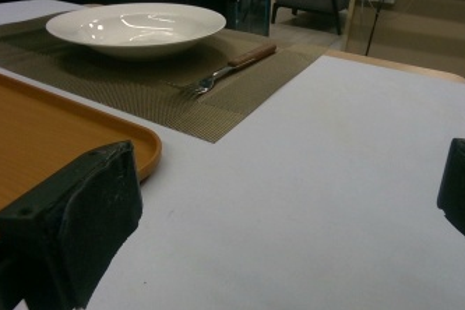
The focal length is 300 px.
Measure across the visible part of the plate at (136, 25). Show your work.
Real span ≈ 18.8 cm
Edge pixels: (48, 31), (218, 31)
Span in pixels = 218 − 48 = 170 px
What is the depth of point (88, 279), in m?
0.063
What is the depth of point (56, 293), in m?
0.057
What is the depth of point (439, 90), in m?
0.348
